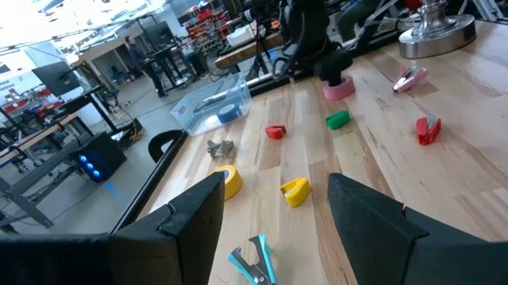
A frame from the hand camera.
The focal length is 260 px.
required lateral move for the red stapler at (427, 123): right
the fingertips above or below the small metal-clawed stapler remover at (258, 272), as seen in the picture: above
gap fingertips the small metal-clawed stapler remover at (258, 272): 180 mm
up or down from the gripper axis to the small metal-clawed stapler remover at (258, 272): down
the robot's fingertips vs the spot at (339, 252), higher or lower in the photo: higher
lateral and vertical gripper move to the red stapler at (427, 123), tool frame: right 208 mm, down 30 mm
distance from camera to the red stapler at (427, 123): 324 mm
